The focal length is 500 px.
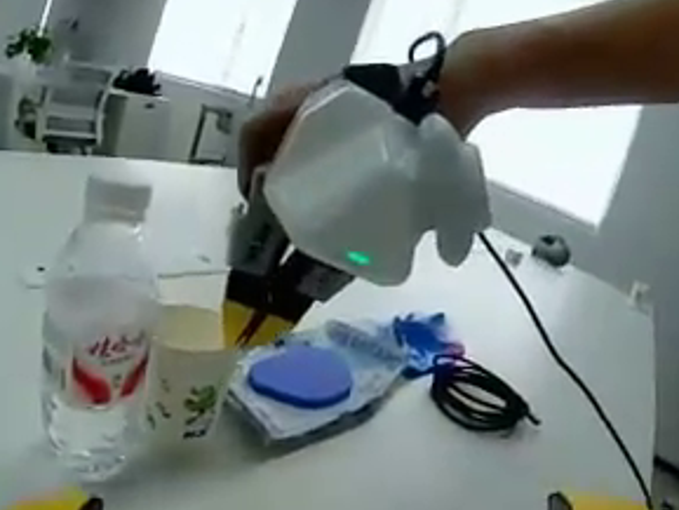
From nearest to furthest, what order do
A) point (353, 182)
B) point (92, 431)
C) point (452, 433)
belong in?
point (353, 182) → point (92, 431) → point (452, 433)

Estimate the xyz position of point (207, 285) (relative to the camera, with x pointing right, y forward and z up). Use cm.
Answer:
(-15.4, 56.5, -3.5)

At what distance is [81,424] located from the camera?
22.7 cm

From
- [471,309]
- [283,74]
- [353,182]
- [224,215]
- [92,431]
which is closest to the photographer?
[353,182]

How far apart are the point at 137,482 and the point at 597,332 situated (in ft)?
3.229

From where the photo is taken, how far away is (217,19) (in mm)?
3797

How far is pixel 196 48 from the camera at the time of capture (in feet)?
12.952

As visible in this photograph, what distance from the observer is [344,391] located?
0.418 meters

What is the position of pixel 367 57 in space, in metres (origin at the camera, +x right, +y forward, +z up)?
(0.183, 2.975, 1.258)

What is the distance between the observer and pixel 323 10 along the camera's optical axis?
10.146ft

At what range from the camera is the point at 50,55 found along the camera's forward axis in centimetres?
289.4

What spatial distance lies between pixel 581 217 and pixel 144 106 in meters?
2.863

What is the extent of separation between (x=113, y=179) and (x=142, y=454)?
0.584ft

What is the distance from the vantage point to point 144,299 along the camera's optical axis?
0.230 meters

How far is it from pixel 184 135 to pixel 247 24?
1.028 metres

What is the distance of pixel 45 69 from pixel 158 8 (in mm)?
2009

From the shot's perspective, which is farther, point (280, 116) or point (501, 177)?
point (501, 177)

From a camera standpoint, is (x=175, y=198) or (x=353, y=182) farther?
(x=175, y=198)

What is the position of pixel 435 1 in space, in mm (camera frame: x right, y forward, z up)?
(586, 2678, 1539)

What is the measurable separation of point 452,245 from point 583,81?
0.496ft

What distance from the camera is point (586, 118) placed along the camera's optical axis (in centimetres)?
223.7

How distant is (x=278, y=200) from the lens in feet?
0.664
